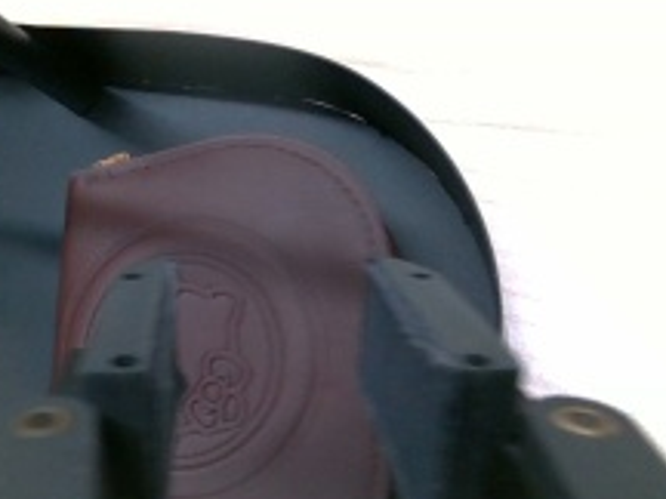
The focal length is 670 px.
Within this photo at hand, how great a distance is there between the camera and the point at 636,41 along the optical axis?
6.69 inches

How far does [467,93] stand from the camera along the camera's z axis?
17.8cm

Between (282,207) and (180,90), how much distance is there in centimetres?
7.7

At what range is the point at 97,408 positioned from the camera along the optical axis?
70 millimetres

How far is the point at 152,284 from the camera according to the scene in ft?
0.31

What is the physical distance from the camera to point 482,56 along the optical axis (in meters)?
0.18

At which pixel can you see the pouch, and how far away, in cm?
(238, 260), 14.4 cm

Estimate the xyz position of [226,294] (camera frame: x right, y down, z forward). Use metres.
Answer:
(-0.023, 0.010, 0.144)

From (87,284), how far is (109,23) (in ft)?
0.36

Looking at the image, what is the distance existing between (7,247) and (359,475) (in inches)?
5.53

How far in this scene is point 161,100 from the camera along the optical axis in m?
0.20

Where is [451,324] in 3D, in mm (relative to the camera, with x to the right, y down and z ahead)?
(14, 9, 84)

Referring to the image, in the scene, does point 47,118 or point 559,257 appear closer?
point 559,257

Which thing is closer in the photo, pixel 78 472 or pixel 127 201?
pixel 78 472

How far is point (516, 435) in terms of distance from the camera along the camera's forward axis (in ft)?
0.25

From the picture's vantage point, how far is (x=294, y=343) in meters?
0.14

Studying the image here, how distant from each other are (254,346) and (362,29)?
0.10 metres

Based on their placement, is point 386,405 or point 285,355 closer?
point 386,405
